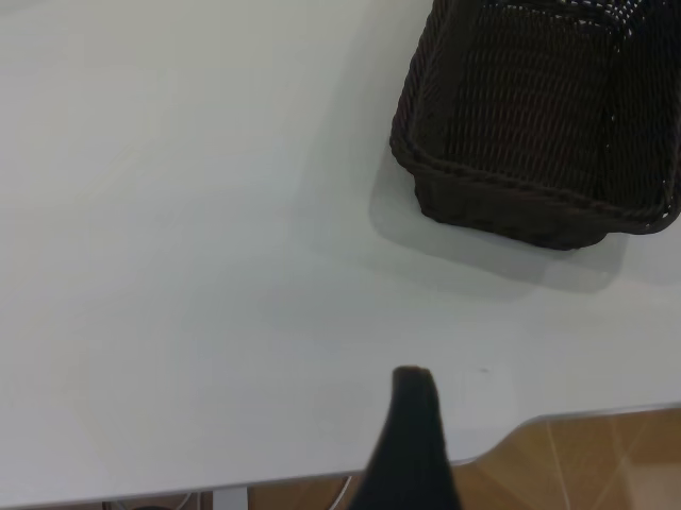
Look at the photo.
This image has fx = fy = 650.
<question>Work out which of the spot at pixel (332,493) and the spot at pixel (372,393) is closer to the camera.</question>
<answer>the spot at pixel (372,393)</answer>
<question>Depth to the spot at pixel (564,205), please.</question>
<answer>0.426 meters</answer>
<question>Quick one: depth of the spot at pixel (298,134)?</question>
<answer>0.576 meters</answer>
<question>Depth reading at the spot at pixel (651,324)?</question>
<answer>0.504 meters</answer>
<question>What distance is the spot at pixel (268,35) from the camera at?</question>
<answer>0.624 meters</answer>
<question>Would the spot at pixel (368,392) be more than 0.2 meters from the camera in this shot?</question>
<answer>yep</answer>
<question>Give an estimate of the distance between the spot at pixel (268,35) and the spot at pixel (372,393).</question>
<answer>0.358 meters</answer>
